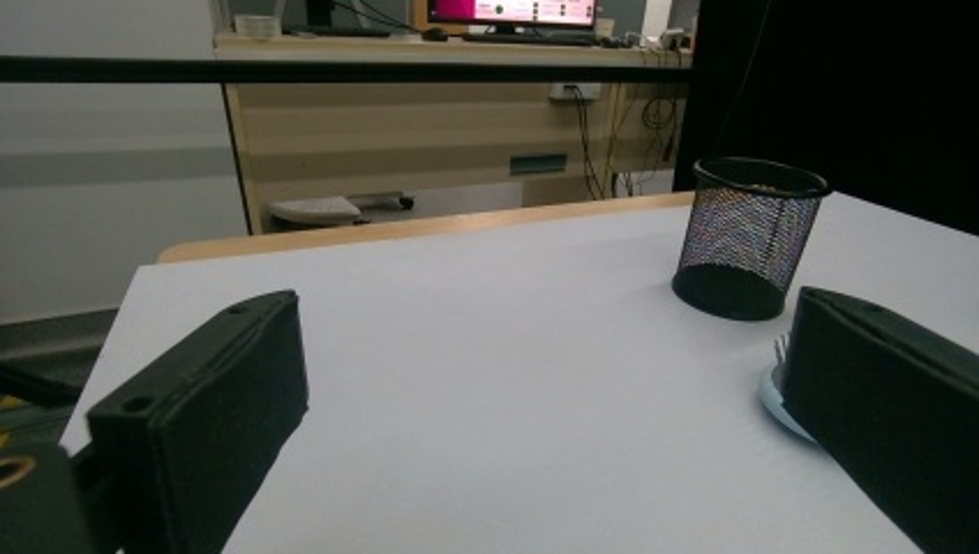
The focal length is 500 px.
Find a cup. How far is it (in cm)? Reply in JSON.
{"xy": [760, 195], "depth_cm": 31.8}
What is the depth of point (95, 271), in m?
1.288
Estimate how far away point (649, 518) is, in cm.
21.0
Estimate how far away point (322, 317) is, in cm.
34.1
